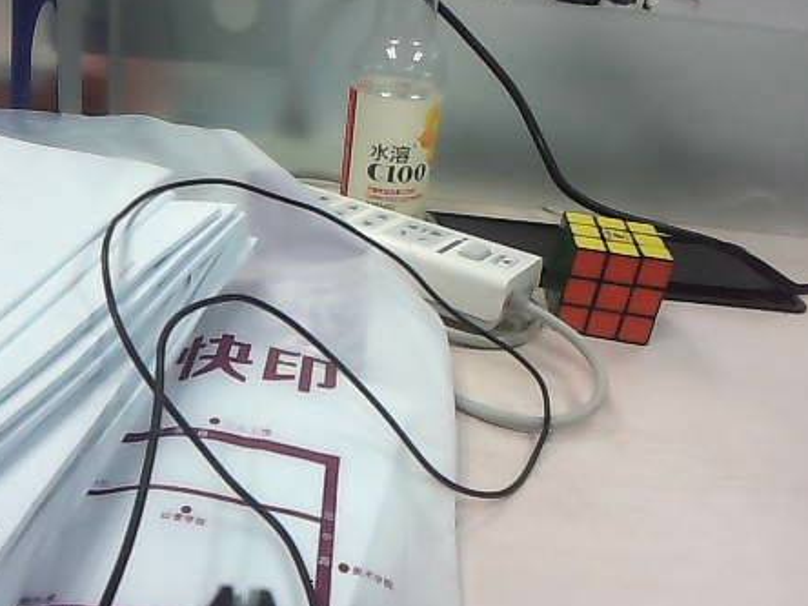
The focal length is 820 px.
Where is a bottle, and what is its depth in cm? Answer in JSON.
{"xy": [395, 86], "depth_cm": 54.4}
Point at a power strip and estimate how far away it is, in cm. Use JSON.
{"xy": [477, 273], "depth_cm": 46.6}
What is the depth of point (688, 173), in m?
0.689
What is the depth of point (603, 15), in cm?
62.6
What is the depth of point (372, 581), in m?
0.287
